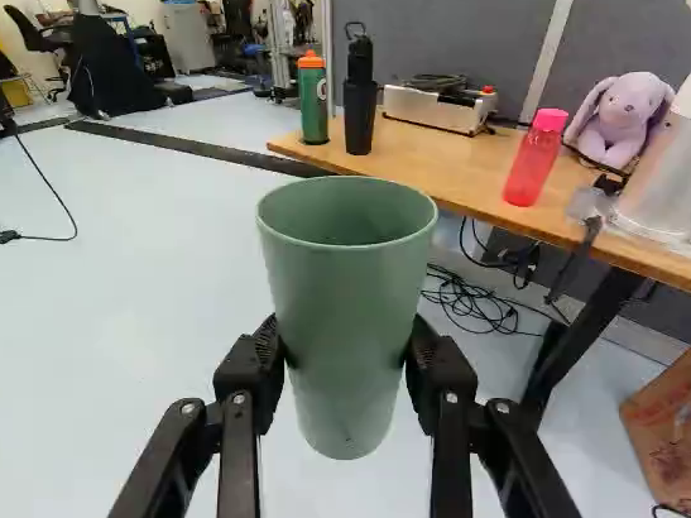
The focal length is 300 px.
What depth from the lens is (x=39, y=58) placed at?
4.595 metres

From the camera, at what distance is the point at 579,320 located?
770 mm

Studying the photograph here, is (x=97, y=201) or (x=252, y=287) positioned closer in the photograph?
(x=252, y=287)

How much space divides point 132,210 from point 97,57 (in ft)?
9.087

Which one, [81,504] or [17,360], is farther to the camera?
[17,360]

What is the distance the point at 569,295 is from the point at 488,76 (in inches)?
35.35

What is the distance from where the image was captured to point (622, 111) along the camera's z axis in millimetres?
652

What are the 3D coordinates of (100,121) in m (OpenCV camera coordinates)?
(-2.815, -1.574, 3.486)

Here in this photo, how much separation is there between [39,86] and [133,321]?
6057 mm

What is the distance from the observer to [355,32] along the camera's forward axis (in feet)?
3.931

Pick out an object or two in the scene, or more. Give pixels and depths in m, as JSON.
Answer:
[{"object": "table", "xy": [462, 177], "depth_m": 0.707}, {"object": "cup", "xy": [346, 315], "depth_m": 0.122}]

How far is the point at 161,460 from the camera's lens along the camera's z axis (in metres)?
0.098

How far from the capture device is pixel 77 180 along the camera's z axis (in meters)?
2.233

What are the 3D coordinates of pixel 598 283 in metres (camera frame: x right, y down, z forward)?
(0.956, 0.094, 1.117)

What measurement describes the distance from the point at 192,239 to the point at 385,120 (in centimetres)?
119.1

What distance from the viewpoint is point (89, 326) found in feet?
3.827

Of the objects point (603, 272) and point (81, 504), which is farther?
point (603, 272)

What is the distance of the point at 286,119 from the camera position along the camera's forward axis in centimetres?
350.6
